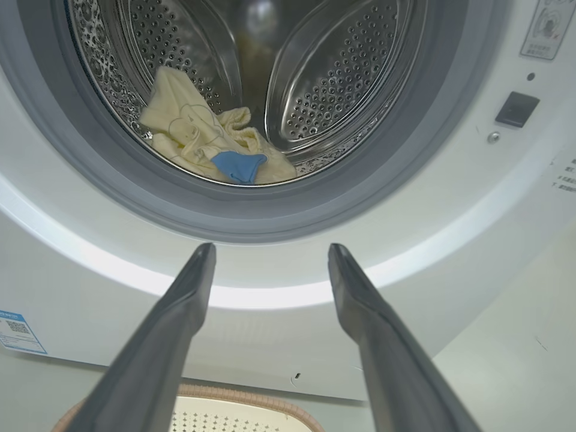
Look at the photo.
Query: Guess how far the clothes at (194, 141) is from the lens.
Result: Approx. 375 millimetres
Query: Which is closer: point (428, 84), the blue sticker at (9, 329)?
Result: Point (428, 84)
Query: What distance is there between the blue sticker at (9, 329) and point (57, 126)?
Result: Approx. 338 millimetres
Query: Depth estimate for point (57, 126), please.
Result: Approx. 211 millimetres
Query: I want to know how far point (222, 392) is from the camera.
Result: Approx. 332 millimetres
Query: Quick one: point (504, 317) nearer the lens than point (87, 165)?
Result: No
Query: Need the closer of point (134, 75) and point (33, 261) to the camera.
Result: Point (33, 261)
